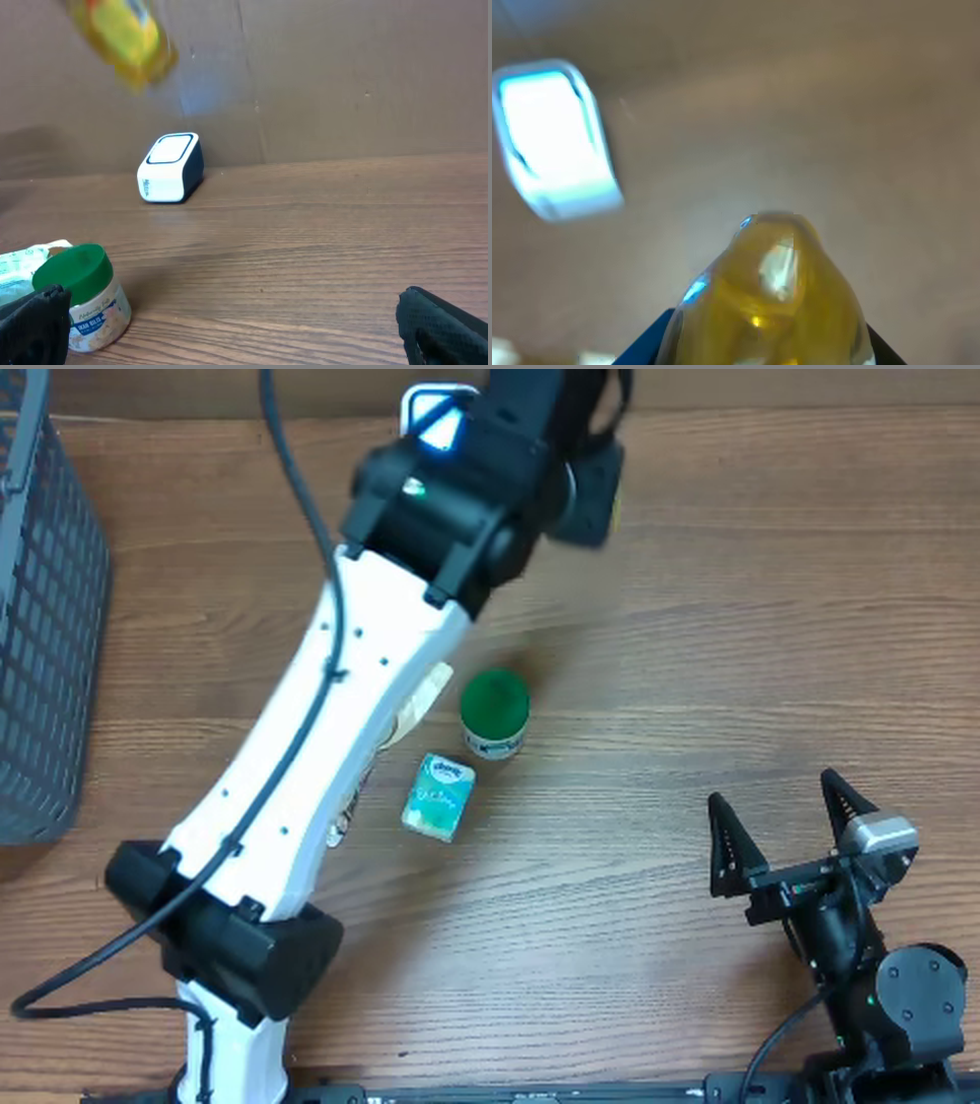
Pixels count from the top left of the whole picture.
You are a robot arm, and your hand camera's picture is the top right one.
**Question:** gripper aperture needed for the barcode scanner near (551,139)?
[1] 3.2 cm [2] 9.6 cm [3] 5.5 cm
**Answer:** [2] 9.6 cm

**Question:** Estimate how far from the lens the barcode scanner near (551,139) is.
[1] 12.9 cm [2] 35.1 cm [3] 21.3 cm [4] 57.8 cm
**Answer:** [2] 35.1 cm

